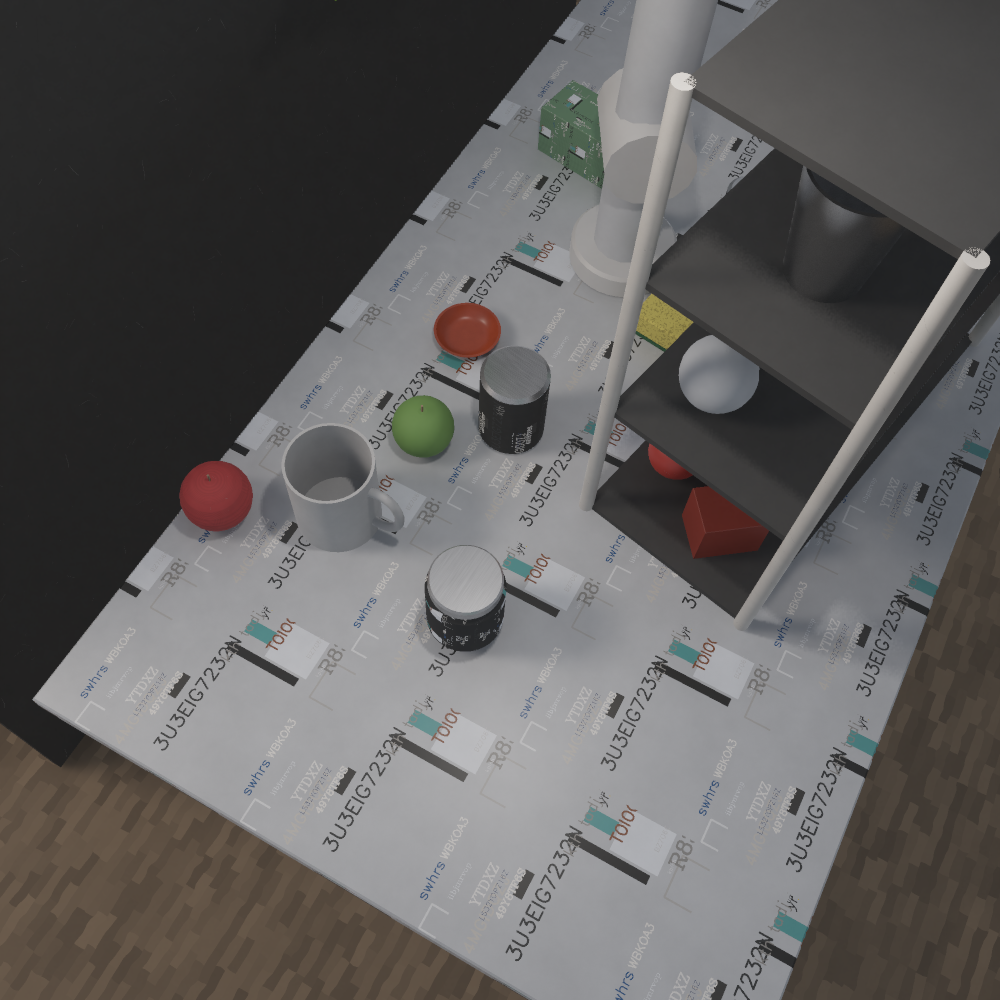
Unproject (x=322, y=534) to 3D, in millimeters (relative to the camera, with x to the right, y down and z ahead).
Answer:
(-182, 35, 1097)

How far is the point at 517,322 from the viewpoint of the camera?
1.281 meters

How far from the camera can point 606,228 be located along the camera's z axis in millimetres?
1253

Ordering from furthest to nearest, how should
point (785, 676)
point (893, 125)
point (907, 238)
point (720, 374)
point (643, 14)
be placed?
point (785, 676) > point (643, 14) > point (720, 374) > point (907, 238) > point (893, 125)

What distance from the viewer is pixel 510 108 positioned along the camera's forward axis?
1.448 metres

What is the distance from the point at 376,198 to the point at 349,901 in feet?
3.971

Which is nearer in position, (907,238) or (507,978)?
(907,238)

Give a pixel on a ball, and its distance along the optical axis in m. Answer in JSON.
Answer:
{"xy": [717, 376], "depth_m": 0.941}

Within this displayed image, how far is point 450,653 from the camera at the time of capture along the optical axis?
3.559 ft

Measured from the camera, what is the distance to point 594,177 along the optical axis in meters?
1.378

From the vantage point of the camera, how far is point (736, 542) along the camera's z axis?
111.3cm

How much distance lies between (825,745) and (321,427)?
590 millimetres

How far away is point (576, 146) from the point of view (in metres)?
1.359

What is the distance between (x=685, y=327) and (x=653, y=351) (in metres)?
0.049

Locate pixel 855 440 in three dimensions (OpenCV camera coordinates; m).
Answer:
(0.257, -0.043, 0.775)

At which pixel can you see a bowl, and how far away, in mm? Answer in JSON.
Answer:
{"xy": [467, 330], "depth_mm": 1268}

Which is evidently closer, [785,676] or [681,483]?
[785,676]

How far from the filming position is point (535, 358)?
3.687 feet

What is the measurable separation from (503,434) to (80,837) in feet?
3.678
